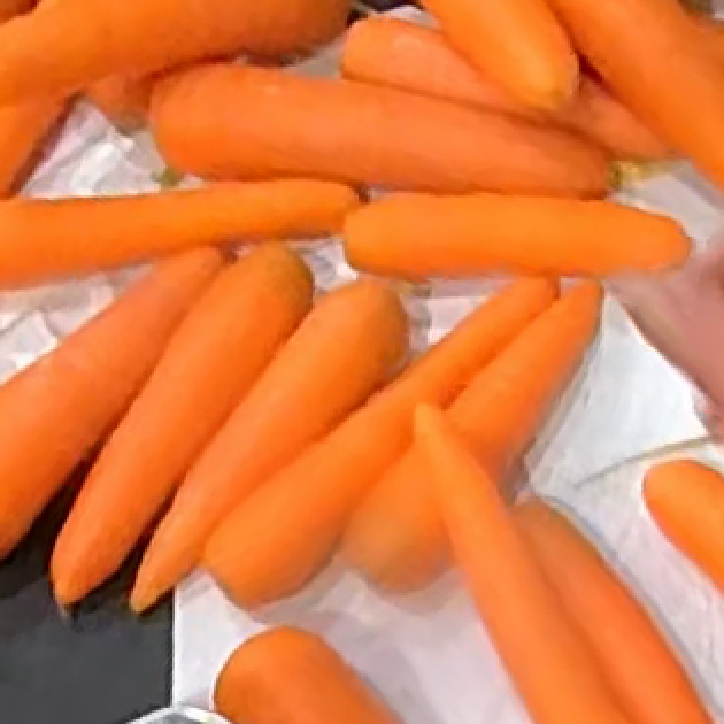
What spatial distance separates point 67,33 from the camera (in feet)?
1.650

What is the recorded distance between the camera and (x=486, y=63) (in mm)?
514

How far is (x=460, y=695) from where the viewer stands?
47.1cm

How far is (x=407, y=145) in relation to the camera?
0.543m

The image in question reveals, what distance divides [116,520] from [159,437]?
0.033m

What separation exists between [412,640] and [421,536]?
4.0 cm

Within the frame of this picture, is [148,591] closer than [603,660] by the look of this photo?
No

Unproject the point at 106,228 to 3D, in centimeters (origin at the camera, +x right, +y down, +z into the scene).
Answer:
(-9.7, -5.0, 53.7)

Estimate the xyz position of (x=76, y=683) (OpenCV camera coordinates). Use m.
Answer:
(-0.101, 0.114, 0.486)

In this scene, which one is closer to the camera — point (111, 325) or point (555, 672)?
point (555, 672)

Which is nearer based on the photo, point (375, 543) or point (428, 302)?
point (375, 543)

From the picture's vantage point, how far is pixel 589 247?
1.719ft

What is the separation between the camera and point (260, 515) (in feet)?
1.597

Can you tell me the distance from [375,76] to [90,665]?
9.79 inches

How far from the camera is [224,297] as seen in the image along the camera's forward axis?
51.5 cm

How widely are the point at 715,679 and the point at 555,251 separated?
6.57 inches

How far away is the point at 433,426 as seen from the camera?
46.6 centimetres

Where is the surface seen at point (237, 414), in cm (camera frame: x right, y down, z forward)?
(-4.4, 1.9, 49.6)

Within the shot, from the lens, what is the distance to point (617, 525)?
1.633 feet

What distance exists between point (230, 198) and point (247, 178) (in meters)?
0.015

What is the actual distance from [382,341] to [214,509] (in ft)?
0.282
